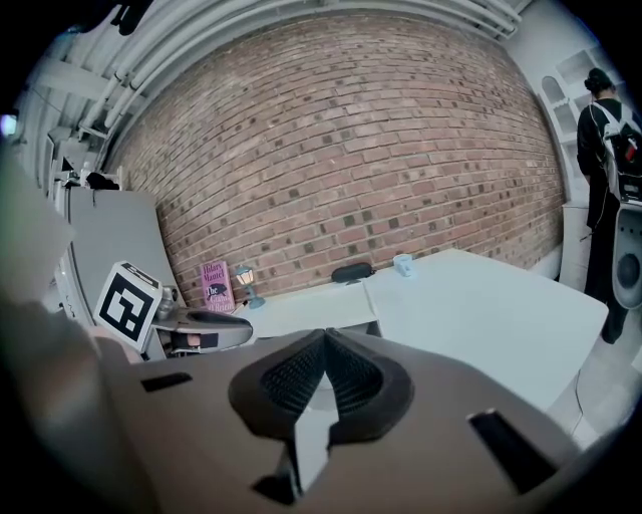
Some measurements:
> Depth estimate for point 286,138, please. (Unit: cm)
54 cm
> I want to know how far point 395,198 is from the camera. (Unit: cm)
56 cm
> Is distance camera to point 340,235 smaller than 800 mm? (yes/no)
yes
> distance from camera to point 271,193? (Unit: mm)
591 mm
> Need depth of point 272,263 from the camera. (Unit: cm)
65 cm
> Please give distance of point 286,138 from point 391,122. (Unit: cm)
46 cm
